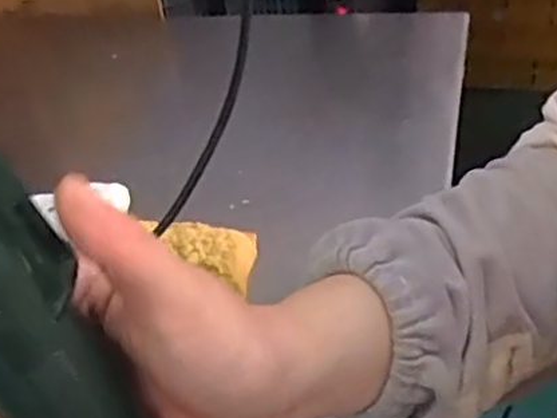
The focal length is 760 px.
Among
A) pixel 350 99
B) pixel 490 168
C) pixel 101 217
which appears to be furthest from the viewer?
pixel 350 99

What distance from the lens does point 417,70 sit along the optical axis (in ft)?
2.315

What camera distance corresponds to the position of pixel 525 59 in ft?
6.079

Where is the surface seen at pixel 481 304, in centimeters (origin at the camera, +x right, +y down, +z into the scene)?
(7.8, 3.8, 30.8)

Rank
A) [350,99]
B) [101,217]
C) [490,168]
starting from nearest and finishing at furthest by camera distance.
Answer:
[101,217] → [490,168] → [350,99]

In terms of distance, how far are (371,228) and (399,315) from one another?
39 millimetres

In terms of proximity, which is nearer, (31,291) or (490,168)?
(31,291)

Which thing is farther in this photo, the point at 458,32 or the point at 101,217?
the point at 458,32

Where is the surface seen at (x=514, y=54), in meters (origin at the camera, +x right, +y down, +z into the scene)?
(0.531, -0.350, 1.838)

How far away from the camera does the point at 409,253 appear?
11.84 inches

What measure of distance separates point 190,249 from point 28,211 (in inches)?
11.87

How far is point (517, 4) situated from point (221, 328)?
1.714 metres

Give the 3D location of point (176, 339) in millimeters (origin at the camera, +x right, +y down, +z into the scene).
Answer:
(-32, 40, 231)

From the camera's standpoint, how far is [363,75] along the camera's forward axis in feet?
2.322

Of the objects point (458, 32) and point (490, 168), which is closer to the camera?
point (490, 168)

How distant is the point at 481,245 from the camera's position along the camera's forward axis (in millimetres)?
321

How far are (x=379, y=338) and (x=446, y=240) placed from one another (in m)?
0.056

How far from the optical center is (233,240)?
52.1 cm

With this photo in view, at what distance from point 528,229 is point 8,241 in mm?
218

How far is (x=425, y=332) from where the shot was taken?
0.957 feet

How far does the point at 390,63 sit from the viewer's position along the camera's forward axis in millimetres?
708

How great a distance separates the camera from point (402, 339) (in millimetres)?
292

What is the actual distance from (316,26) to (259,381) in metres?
0.575
